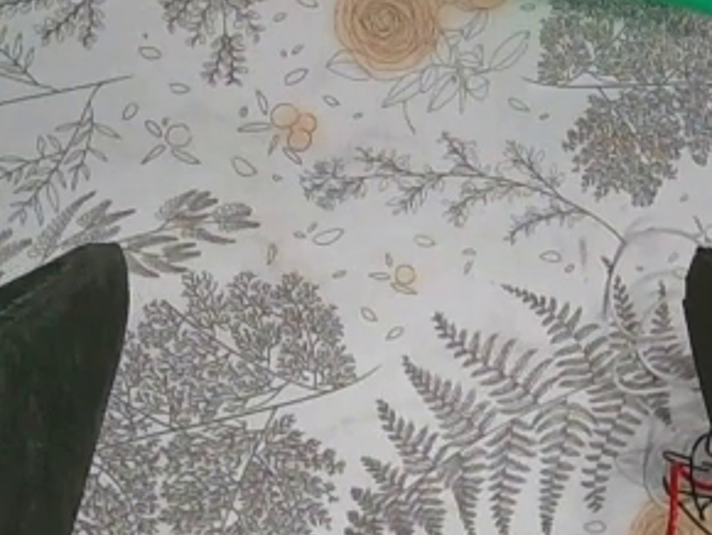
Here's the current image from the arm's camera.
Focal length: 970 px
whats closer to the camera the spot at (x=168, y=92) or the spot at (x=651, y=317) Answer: the spot at (x=168, y=92)
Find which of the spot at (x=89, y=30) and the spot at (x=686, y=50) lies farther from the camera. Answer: the spot at (x=686, y=50)
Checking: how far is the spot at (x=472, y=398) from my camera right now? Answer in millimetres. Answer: 366 mm
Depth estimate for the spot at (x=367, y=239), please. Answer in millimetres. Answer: 348 mm
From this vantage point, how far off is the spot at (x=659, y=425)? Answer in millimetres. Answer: 389 mm
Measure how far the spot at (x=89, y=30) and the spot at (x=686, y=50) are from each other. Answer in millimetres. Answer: 228 mm
